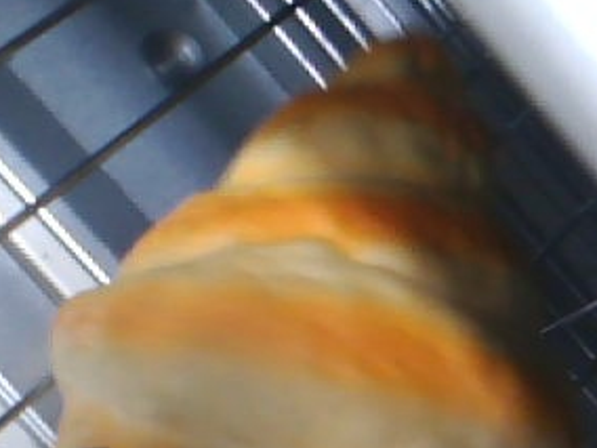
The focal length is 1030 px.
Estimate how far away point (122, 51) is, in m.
0.23
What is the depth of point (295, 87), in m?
0.25
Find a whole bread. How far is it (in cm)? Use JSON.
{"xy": [316, 390], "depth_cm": 12.4}
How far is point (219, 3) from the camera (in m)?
0.24
